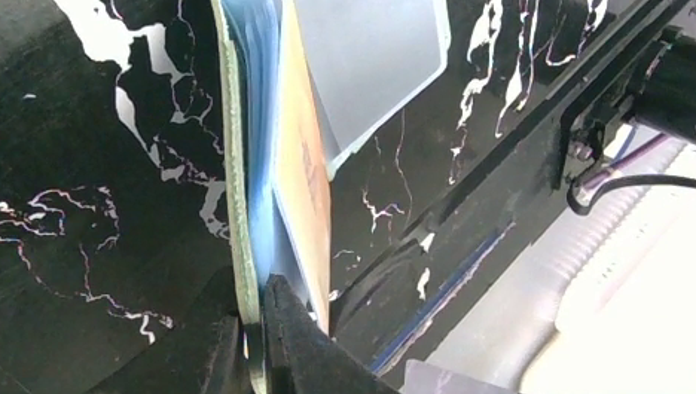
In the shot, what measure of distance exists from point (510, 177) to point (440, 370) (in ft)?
0.533

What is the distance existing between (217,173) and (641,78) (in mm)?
349

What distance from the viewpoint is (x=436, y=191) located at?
0.318m

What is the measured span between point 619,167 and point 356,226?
1.064 ft

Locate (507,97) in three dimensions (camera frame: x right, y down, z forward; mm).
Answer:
(77, -49, 328)

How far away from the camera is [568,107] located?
405 mm

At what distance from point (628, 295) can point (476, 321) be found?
305 mm

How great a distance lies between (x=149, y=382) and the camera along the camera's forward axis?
78 millimetres

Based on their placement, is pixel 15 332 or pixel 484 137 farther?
pixel 484 137

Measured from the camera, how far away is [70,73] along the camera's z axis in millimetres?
137

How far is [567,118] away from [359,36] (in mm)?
248

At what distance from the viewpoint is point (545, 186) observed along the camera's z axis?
1.466 feet

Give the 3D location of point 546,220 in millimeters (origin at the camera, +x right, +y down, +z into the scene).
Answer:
(141, 17, 487)

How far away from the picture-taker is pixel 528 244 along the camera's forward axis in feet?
1.575

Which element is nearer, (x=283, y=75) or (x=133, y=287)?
(x=283, y=75)

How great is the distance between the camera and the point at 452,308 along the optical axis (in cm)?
42.1

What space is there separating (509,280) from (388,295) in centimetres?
18.0

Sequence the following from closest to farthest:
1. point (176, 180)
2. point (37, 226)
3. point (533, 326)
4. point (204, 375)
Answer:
point (204, 375)
point (37, 226)
point (176, 180)
point (533, 326)

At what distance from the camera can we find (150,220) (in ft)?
0.582

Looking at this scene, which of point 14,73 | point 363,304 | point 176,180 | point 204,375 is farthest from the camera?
point 363,304

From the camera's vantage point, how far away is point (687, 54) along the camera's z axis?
0.440 m

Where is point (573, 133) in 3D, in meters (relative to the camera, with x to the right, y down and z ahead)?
(0.138, -0.040, 0.423)

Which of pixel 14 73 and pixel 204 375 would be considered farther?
pixel 14 73
